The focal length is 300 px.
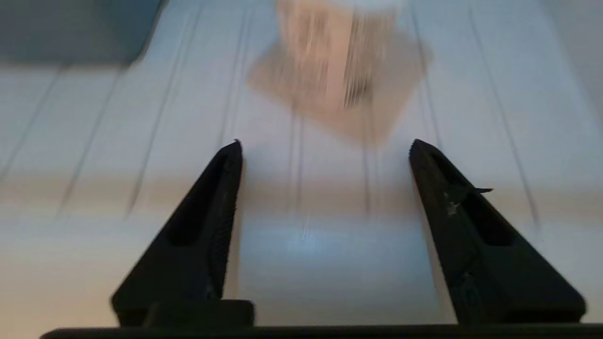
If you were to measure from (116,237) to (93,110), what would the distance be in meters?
0.079

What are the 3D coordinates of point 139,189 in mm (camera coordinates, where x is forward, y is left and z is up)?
(148, 79, -10)

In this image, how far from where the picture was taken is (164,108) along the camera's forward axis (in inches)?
6.60

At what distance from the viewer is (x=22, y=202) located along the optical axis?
157 mm

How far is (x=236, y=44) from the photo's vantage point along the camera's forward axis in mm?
192

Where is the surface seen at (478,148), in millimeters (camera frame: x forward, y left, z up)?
(160, -92, 11)

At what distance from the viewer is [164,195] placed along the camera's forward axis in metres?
0.145

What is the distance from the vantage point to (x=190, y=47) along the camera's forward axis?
0.623ft

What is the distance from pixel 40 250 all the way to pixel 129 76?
10.1 centimetres

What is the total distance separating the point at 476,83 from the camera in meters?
0.182

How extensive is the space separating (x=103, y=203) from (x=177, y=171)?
37 millimetres

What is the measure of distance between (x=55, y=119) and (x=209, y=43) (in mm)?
99

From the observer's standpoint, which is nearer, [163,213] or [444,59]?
[163,213]

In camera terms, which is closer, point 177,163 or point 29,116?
point 177,163

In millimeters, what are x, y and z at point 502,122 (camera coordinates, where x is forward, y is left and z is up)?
(171, -113, 27)

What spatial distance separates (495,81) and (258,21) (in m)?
0.155

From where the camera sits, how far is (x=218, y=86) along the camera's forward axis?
0.174 m

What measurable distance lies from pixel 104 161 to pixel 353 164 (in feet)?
0.414

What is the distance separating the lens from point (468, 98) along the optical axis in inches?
6.99

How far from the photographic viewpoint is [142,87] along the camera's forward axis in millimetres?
174

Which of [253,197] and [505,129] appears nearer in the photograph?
[253,197]
